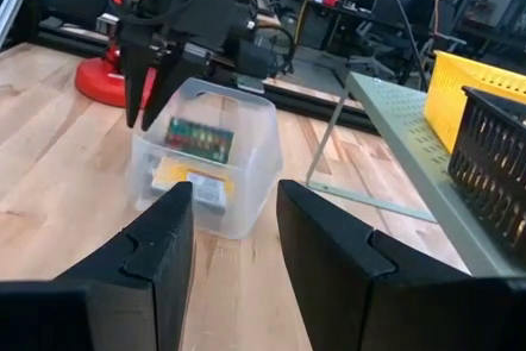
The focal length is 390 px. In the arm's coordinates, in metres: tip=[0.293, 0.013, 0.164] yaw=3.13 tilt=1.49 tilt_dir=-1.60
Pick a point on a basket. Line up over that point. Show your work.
Basket: at (520, 161)
Spot straight below the gripper: below the image
Error right in the image ≈ 0.129 m
Error up in the image ≈ 0.059 m
Image right, in the arm's axes = (cos(yaw), sin(yaw)) = (cos(3.13), sin(3.13)) = (-1.000, 0.012)
Image up, in the arm's axes = (-sin(yaw), cos(yaw)) = (-0.012, -1.000)
Move = error right · image right + error up · image up = 0.129 · (-1.000, 0.012) + 0.059 · (-0.012, -1.000) = (-0.130, -0.057) m
New position = tip + move = (0.293, 0.013) + (-0.130, -0.057) = (0.163, -0.044) m
Distance to move = √((-0.130)² + (-0.057)²) = 0.142 m
Lined up before the move (within 0.02 m)? 0.142 ≥ 0.02, so no
